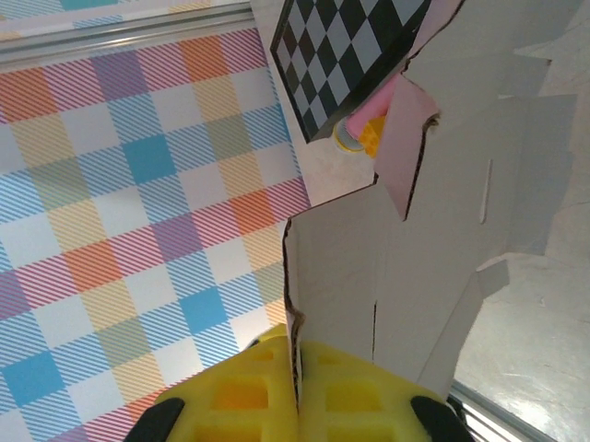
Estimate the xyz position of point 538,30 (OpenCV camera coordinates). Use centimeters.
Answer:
(18.0, -13.9, 26.0)

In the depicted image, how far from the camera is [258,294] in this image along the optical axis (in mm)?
848

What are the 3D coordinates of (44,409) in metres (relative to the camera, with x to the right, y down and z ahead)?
(-0.495, 0.377, 0.722)

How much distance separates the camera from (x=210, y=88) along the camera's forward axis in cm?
78.8

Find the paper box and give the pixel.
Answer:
(369,267)

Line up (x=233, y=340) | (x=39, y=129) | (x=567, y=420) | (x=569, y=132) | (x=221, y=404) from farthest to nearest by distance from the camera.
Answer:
(x=233, y=340) > (x=39, y=129) > (x=567, y=420) > (x=569, y=132) > (x=221, y=404)

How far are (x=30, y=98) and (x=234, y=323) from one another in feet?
2.014

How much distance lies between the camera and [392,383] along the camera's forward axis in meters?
0.068

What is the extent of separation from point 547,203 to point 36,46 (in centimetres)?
83.6

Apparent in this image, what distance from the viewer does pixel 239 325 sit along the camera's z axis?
83.7 cm

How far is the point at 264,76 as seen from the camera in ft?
2.701

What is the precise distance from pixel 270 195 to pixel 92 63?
0.449 metres

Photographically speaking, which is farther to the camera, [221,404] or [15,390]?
[15,390]

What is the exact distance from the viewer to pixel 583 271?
0.951 feet

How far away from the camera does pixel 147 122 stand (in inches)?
29.63

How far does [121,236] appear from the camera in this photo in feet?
2.458

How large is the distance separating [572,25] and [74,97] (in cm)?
78.1

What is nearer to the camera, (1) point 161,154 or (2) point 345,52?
(2) point 345,52
